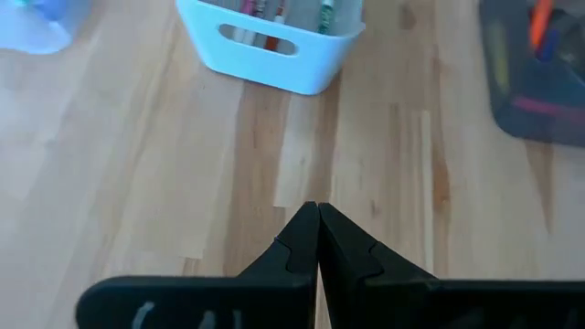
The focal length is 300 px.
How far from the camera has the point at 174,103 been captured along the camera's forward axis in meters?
0.250

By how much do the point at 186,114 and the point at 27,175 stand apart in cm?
12.2

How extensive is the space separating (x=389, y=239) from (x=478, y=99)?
0.563 ft

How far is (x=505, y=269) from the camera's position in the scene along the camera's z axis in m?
0.235

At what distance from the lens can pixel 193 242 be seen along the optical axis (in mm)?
215

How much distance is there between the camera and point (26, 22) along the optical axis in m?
0.224

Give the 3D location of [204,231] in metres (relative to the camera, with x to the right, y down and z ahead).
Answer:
(-0.067, 0.048, 0.219)

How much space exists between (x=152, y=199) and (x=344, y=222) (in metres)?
0.182

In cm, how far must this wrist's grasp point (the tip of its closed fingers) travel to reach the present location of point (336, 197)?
13.1

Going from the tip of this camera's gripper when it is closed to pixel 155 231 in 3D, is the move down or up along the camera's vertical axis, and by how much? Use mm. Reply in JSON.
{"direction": "down", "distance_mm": 28}

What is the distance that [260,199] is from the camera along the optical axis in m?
0.231

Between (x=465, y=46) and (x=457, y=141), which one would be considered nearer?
(x=457, y=141)

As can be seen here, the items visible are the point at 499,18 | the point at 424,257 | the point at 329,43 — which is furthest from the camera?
the point at 499,18

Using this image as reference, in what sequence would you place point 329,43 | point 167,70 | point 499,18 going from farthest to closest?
point 499,18 → point 167,70 → point 329,43

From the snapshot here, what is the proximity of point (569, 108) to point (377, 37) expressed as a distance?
170 millimetres

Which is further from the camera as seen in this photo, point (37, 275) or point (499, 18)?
point (499, 18)

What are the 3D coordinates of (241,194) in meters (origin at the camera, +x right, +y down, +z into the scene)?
(-0.041, 0.021, 0.231)

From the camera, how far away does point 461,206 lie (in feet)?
0.814

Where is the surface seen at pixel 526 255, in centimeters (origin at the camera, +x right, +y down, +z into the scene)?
(19.1, 7.2, 24.1)

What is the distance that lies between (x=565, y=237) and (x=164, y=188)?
0.333 m

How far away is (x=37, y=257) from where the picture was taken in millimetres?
201

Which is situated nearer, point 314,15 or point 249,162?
point 249,162

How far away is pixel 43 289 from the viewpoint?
0.195m

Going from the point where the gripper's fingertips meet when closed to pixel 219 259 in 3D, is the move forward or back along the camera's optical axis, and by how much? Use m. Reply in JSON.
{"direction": "forward", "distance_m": 0.104}

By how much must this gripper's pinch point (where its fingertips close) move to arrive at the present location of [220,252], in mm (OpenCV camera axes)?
(-64, 43, 106)

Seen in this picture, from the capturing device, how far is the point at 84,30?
0.263m

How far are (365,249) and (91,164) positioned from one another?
23.3 centimetres
